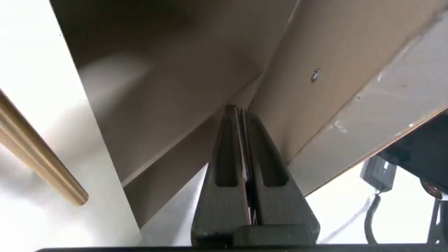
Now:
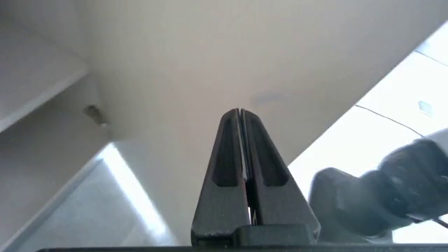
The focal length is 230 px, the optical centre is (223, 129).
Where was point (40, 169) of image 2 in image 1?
[177, 157]
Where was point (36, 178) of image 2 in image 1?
[174, 165]
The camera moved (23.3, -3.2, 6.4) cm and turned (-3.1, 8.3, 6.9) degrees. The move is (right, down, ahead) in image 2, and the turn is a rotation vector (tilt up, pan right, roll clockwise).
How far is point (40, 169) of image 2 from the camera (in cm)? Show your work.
In image 1: (177, 157)
Lens distortion: small
Without the rotation = (177, 157) rotated by (3.1, -8.3, -6.9) degrees = (145, 153)
Shift in x = 145 - 40 = 105 px
Pixels from centre = 145 - 223 = -78 px
Depth = (focal length × move right - pixels from centre × move ahead) / shift = (230 × 23.3 - (-78) × 6.4) / 105 = (5359 - (-499.2)) / 105 = 5858.2 / 105 = 55.8 cm
